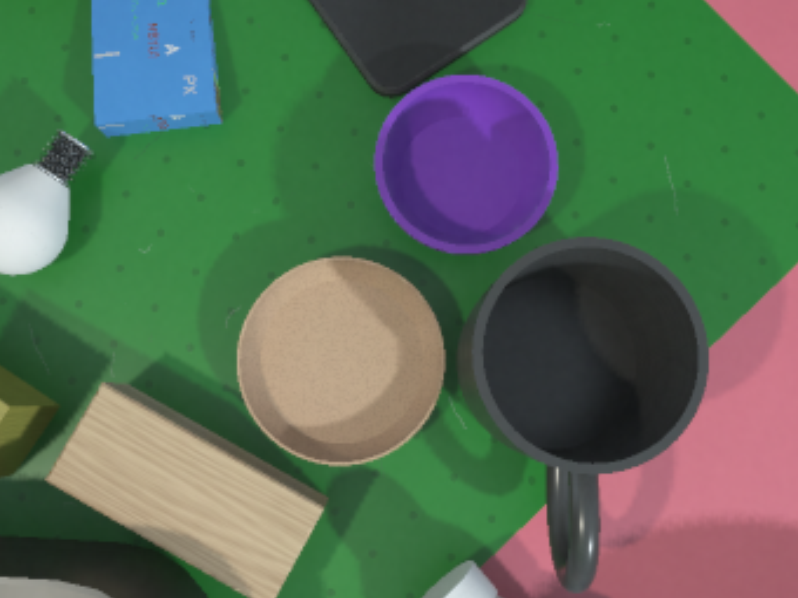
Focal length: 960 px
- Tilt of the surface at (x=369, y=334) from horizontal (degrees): 0
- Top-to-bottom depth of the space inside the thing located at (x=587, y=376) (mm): 69
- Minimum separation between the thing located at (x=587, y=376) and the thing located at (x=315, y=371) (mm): 5
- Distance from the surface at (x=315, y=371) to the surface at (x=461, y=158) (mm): 103
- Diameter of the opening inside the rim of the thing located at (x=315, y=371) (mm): 75
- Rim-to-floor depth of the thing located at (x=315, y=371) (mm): 13
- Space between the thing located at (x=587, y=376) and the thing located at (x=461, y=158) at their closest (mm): 10
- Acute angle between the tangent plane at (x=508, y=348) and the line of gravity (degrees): 90
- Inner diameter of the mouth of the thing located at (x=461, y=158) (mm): 63
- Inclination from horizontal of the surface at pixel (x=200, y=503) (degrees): 0
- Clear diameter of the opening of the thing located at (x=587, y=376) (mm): 69
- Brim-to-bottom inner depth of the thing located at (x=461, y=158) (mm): 21
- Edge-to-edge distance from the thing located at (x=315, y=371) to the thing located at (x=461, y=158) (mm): 14
